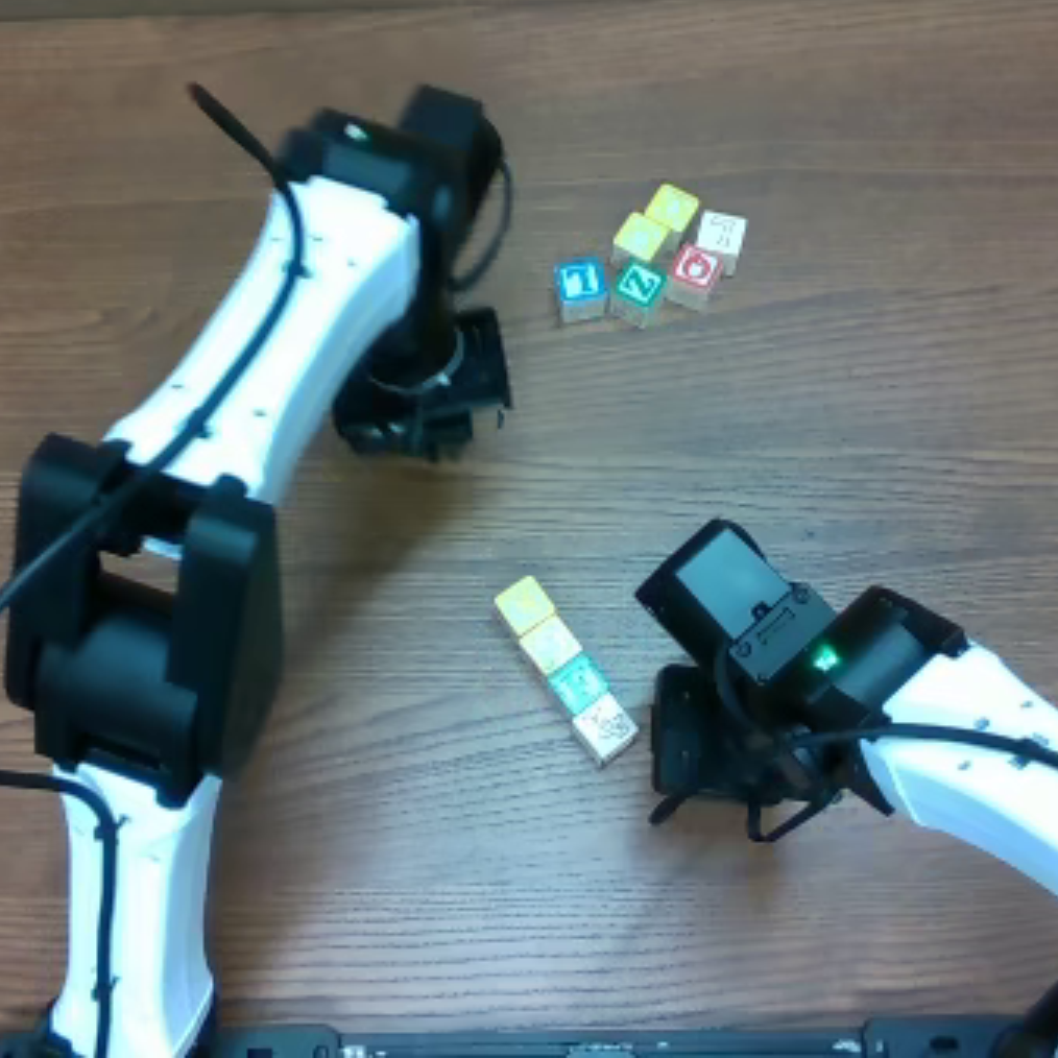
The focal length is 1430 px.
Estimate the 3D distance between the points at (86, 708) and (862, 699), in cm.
30.4
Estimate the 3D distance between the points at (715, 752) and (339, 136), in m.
0.36
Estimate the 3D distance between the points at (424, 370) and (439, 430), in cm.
5.6
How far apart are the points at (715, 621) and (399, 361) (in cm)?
22.2
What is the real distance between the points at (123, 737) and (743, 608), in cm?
27.9
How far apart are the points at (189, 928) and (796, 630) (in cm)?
31.1
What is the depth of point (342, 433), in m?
0.80
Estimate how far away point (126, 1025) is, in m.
0.65
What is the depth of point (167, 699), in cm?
53.3
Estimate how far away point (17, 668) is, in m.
0.54
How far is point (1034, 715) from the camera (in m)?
0.53
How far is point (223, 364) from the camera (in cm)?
55.5
